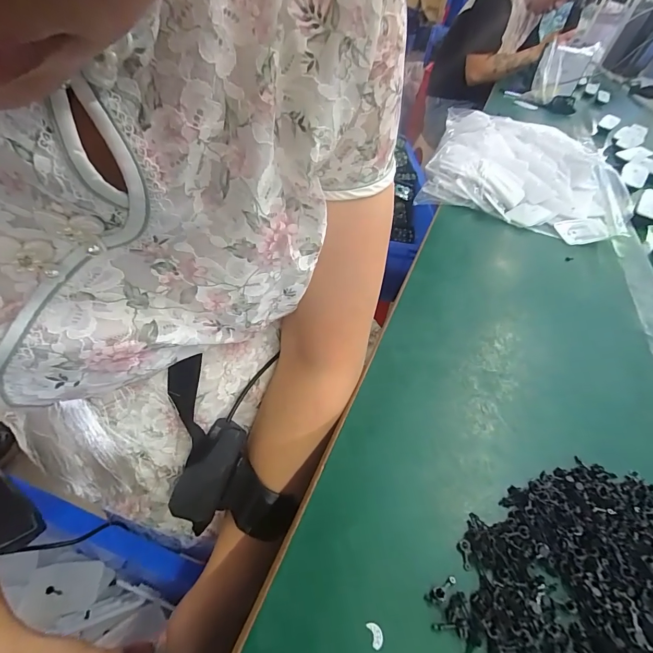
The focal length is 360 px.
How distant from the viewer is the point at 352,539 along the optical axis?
48.0 cm

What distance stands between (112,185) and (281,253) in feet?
0.277

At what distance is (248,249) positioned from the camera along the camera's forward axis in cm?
18.7

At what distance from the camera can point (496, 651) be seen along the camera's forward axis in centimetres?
17.7

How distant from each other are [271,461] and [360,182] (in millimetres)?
200

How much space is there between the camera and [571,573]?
0.666 ft

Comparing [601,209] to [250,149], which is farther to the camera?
[601,209]

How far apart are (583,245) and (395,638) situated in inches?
20.97

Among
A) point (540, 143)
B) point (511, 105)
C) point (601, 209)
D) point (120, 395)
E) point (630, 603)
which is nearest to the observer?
point (630, 603)

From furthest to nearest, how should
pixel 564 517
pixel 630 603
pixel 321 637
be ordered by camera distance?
pixel 321 637, pixel 564 517, pixel 630 603

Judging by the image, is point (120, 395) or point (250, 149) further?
point (120, 395)

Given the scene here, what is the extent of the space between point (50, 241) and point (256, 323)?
0.115m

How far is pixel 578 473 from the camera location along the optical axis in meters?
0.245

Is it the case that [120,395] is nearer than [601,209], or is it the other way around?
[120,395]

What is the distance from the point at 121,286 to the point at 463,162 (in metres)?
0.511

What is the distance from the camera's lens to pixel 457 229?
1.746 ft

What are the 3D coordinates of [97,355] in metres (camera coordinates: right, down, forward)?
(-0.116, 0.015, 0.184)

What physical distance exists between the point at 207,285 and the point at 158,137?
77 mm

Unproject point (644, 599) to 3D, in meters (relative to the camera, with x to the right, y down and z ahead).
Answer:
(0.171, 0.147, 0.196)

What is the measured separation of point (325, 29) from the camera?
16.1 centimetres

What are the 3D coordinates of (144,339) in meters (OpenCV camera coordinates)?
(-0.098, 0.007, 0.195)

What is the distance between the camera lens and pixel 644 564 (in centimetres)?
20.9

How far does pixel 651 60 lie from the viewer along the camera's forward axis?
1748 millimetres
